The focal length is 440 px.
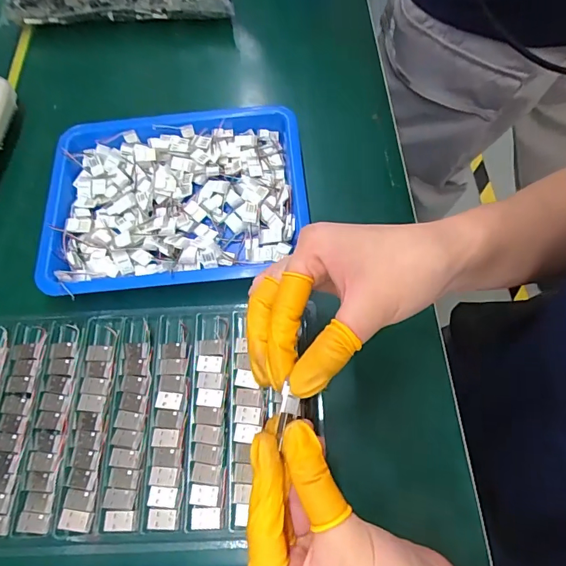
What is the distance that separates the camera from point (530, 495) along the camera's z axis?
0.25m

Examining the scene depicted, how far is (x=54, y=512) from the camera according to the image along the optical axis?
11.25 inches

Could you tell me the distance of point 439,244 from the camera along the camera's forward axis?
0.22 m

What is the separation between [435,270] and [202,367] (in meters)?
0.18

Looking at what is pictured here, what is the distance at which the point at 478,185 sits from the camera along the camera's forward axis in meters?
1.37

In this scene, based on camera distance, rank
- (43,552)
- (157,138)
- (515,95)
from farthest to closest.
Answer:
1. (515,95)
2. (157,138)
3. (43,552)

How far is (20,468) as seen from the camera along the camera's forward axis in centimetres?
29.9

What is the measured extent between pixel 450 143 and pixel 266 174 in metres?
0.32

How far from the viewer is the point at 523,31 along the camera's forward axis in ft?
1.38

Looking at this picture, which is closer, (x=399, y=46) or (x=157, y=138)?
(x=157, y=138)

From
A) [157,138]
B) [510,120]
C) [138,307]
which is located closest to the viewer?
[138,307]

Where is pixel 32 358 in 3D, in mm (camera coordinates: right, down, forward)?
(-190, 57, 332)

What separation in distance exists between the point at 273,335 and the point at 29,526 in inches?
8.40

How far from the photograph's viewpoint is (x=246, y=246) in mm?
365

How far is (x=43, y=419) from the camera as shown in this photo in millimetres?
311

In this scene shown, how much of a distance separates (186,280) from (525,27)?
396 millimetres

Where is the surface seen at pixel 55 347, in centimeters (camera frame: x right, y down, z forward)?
(-17.4, 4.9, 33.5)

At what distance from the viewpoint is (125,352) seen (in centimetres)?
33.1

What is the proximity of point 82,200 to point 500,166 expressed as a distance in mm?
866

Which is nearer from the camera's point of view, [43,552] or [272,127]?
[43,552]

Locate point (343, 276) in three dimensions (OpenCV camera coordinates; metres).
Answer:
(0.031, -0.003, 0.224)

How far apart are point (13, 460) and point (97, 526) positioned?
0.08 meters
